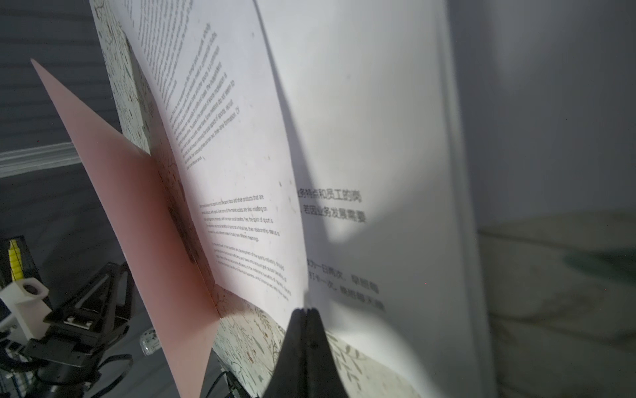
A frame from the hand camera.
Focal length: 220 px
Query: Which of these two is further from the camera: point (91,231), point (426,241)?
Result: Point (91,231) is the more distant one.
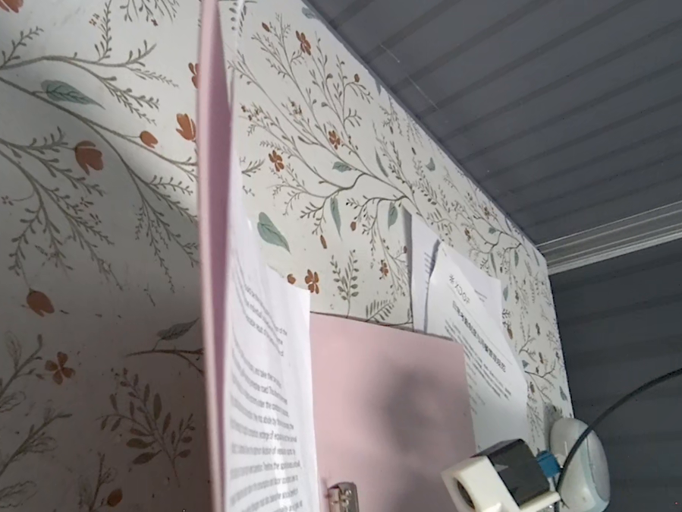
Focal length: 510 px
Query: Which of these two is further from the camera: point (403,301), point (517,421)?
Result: Point (517,421) is the more distant one.
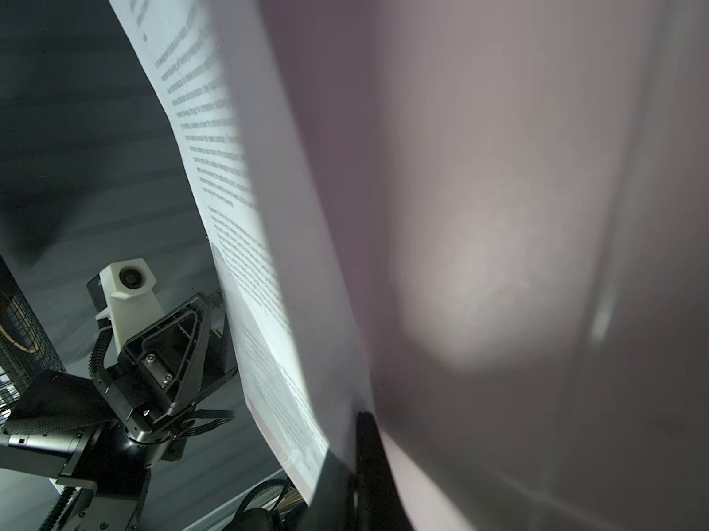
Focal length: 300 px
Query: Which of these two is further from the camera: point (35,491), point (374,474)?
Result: Point (35,491) is the more distant one.
